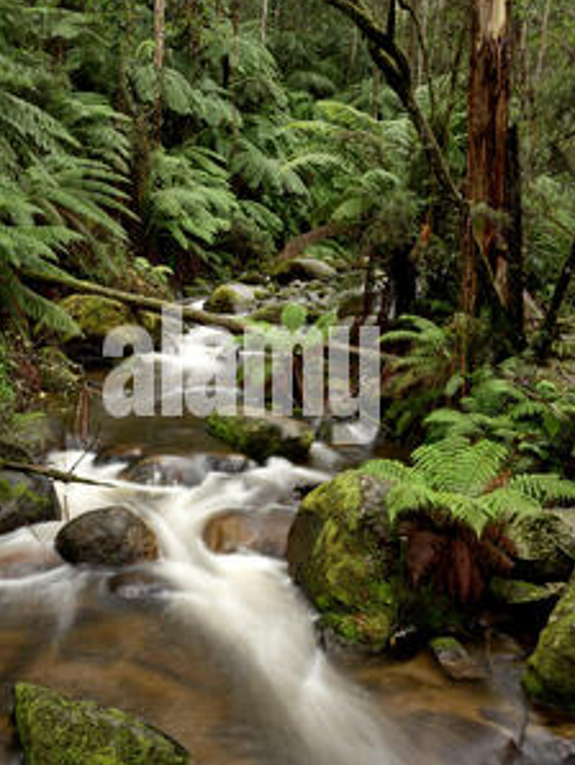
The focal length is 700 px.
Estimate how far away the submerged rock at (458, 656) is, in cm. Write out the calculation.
Edges: (435, 638), (479, 682)
Physical size ≈ 31.8 cm
Size in pixels = sqrt((479 - 435)^2 + (682 - 638)^2) = 62 px
Depth = focal length * physical size / size in pixels = 700 * 31.8 / 62 = 359.0 cm
